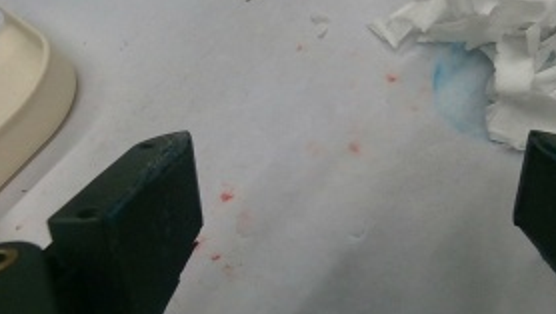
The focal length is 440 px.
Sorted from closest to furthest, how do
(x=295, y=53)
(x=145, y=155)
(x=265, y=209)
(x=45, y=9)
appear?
(x=145, y=155), (x=265, y=209), (x=295, y=53), (x=45, y=9)

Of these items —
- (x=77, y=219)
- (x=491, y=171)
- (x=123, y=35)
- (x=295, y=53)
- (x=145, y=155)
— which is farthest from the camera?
(x=123, y=35)

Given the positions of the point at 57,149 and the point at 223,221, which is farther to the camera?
the point at 57,149

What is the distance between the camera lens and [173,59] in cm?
19.7

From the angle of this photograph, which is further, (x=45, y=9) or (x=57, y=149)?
(x=45, y=9)

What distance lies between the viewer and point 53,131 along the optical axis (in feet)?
0.645

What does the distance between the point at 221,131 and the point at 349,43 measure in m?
0.058

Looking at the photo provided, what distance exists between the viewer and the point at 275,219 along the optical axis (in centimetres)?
13.7

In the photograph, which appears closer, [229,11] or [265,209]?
[265,209]

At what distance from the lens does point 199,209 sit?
0.107 metres

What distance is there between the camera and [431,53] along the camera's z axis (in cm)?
14.7

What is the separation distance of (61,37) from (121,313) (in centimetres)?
20.3

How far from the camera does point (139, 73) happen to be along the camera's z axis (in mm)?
201

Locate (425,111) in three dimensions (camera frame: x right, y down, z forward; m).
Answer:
(0.047, -0.015, 0.137)

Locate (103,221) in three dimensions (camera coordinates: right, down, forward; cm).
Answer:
(-2.7, 1.0, 7.1)

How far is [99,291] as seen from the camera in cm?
7.5

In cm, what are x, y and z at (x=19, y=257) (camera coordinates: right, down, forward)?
(-4.1, 1.6, 7.4)

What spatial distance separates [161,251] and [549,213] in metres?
0.078

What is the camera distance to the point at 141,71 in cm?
20.1

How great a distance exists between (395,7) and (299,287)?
11.0cm

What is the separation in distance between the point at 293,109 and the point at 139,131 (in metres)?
0.065

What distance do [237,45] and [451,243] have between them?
120 mm

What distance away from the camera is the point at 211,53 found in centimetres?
19.0
